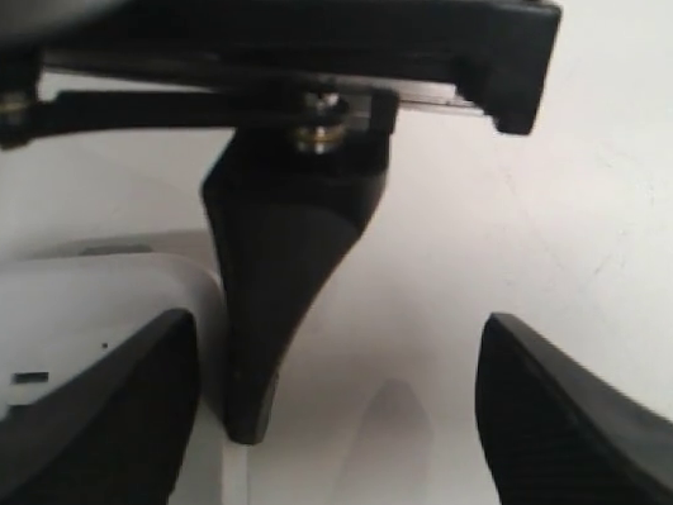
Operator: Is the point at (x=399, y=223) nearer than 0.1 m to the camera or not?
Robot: no
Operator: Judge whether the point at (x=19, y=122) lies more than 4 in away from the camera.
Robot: no
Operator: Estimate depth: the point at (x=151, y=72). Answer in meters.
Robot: 0.092
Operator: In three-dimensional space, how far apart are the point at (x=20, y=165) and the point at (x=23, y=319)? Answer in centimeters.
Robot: 6.0
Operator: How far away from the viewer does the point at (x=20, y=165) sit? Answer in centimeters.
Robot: 17.7
